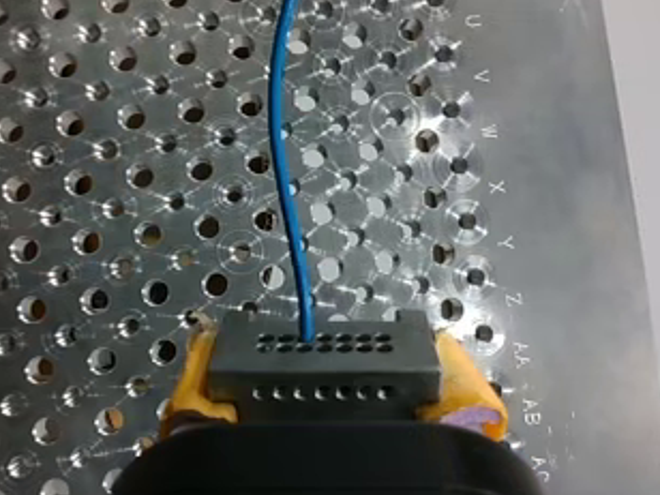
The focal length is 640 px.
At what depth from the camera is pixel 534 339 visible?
0.752 ft

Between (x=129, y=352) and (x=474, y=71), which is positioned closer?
(x=129, y=352)

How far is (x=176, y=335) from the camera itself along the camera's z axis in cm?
21.5

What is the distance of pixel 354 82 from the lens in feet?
0.751

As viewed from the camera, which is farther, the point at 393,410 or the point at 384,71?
the point at 384,71

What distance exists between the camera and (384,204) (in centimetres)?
22.7

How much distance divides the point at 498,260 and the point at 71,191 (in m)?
0.149

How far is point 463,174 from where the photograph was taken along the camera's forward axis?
23.1 centimetres

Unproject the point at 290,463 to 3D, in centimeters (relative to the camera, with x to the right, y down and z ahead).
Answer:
(-0.5, 2.7, 8.0)

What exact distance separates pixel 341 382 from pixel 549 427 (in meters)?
0.139

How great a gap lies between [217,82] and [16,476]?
14.8cm

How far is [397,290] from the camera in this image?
8.85 inches

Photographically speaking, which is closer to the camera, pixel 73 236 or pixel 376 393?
pixel 376 393

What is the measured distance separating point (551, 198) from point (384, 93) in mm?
71

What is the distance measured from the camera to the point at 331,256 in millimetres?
223

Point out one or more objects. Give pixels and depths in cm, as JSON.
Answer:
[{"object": "perforated table", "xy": [560, 206], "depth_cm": 23.4}, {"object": "connector", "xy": [324, 367], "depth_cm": 11.7}]

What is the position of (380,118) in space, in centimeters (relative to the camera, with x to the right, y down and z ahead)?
(1.8, -4.5, 22.9)

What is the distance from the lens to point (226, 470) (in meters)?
0.079
